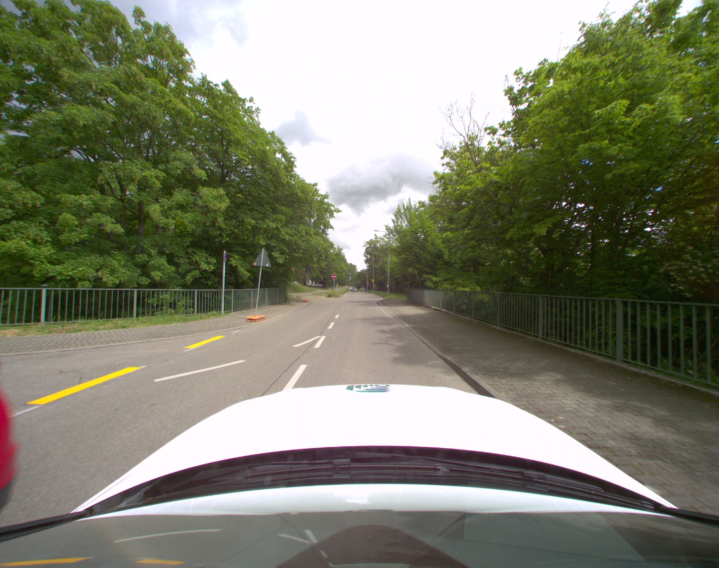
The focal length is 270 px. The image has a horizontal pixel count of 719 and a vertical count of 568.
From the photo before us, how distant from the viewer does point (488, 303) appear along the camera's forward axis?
9.46 m

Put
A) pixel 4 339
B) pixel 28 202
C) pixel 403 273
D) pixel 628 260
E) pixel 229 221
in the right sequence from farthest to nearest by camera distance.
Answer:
pixel 403 273, pixel 229 221, pixel 28 202, pixel 628 260, pixel 4 339

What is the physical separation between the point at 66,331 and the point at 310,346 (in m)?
5.17

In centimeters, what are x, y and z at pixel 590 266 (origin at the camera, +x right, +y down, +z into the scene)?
(622, -44, 742)

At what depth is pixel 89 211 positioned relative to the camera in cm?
980

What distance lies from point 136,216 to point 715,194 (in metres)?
19.4

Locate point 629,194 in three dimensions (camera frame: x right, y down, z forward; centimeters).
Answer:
(584, -191, 593)

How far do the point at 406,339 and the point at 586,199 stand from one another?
5379mm

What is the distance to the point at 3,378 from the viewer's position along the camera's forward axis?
1371 millimetres

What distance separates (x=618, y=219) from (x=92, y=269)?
1523 cm

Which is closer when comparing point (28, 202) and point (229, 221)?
point (28, 202)

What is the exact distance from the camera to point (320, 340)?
7.60 metres

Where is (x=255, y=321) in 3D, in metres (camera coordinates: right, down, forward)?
(-4.36, 1.53, 10.76)

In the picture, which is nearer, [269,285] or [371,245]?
[269,285]

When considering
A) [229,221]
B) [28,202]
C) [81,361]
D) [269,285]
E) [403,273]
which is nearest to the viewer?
[81,361]

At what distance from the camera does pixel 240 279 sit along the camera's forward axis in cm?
1622

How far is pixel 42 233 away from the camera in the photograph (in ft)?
27.8

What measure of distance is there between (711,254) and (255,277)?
747 inches

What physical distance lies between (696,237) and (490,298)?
4798 mm

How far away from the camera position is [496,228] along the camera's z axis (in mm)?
7757

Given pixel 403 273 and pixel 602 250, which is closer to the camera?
pixel 602 250

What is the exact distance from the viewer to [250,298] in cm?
1499

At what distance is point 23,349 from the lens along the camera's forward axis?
1.51m
